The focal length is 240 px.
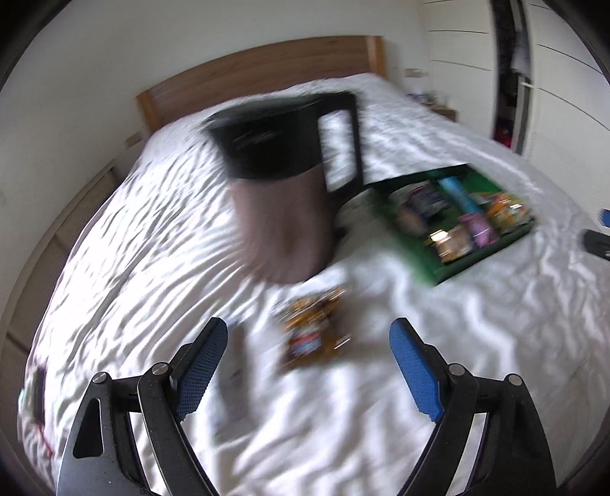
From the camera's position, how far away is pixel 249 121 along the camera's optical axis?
188mm

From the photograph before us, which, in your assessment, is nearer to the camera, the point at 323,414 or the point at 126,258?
the point at 323,414

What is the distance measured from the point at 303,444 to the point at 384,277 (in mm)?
221

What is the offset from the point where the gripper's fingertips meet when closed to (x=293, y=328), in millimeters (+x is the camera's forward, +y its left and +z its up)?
(100, 12, -37)

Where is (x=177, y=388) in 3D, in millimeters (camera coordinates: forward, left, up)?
(63, 44, -45)

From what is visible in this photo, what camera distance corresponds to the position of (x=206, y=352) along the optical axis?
0.090 m

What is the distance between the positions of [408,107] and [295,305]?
1171 millimetres

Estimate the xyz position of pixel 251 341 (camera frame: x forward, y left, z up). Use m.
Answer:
(0.263, 0.065, -0.100)

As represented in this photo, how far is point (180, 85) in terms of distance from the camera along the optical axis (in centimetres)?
112.6

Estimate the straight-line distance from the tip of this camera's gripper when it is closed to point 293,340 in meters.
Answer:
0.108

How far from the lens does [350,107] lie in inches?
9.36

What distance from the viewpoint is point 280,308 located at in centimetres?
28.9

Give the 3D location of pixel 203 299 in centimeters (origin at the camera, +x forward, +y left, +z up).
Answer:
(30.7, 14.5, -6.0)

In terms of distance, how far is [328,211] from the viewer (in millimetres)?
311

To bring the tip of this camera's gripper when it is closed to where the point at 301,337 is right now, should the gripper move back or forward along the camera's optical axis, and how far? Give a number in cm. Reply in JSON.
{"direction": "forward", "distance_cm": 9.5}

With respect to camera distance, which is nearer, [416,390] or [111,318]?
[416,390]

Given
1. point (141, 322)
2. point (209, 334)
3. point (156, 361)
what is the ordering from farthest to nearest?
point (141, 322)
point (156, 361)
point (209, 334)

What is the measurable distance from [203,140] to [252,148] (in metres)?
0.970

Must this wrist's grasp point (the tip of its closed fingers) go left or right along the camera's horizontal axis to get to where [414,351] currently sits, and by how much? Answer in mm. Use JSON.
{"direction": "right", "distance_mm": 44}

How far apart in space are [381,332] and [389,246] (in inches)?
5.48

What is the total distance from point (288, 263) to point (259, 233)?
0.207 feet

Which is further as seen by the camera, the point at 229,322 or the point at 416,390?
the point at 229,322

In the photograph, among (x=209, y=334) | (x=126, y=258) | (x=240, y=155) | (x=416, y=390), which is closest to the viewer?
(x=416, y=390)

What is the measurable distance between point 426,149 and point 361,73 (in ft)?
4.215

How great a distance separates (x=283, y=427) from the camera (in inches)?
7.33

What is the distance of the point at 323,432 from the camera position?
0.581 feet

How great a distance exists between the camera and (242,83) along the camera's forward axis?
48.19 inches
